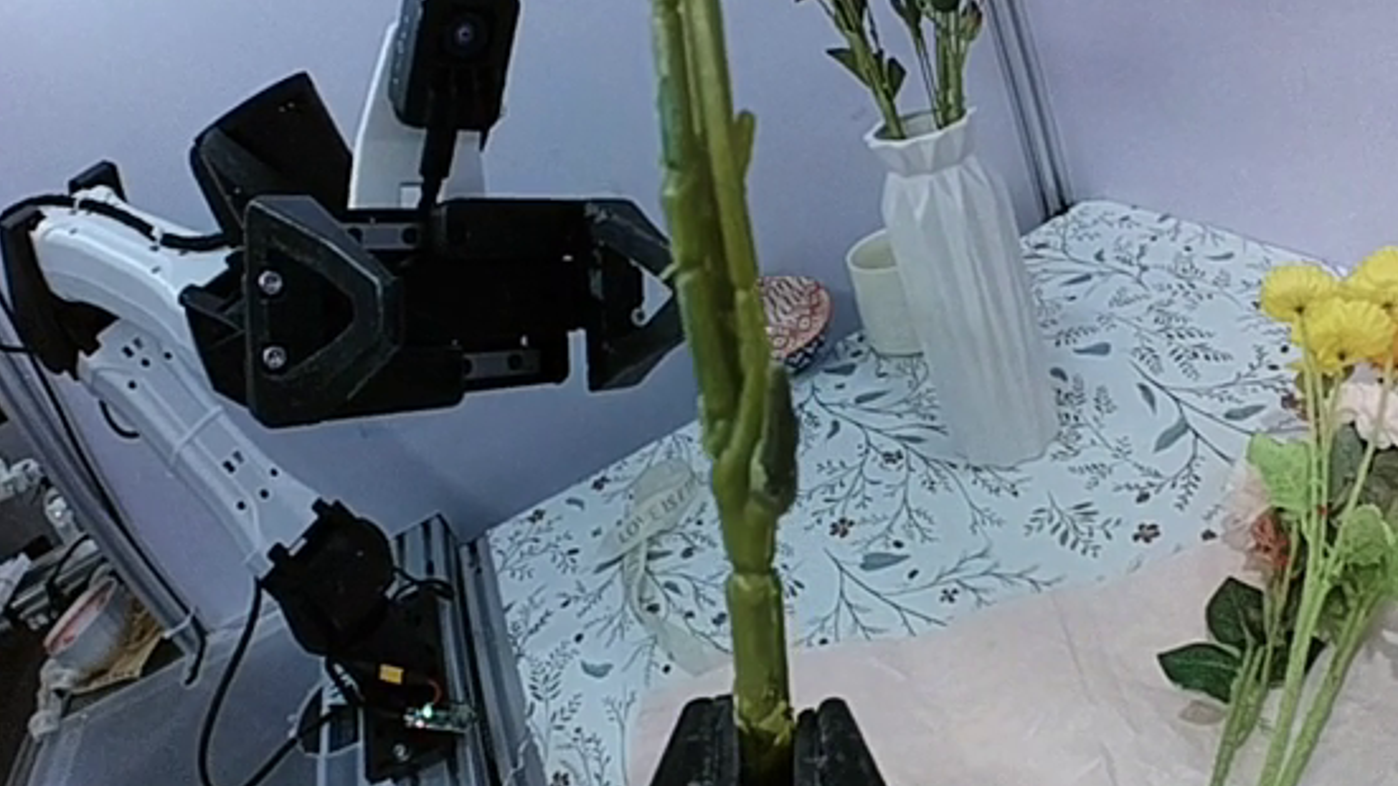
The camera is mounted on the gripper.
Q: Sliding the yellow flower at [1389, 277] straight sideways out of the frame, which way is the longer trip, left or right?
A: left
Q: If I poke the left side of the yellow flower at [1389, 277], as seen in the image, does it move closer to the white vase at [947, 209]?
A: no
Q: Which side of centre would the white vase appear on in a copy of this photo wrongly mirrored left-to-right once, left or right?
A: left
